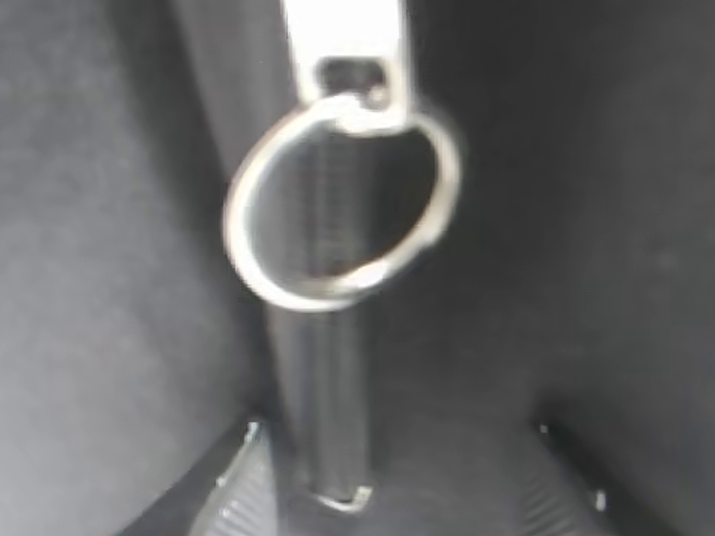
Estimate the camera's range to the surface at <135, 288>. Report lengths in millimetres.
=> 113
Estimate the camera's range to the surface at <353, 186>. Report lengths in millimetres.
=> 94
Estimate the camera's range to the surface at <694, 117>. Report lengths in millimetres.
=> 82
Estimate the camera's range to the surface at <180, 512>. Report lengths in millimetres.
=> 89
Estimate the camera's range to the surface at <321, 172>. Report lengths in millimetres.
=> 93
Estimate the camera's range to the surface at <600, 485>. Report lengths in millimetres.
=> 92
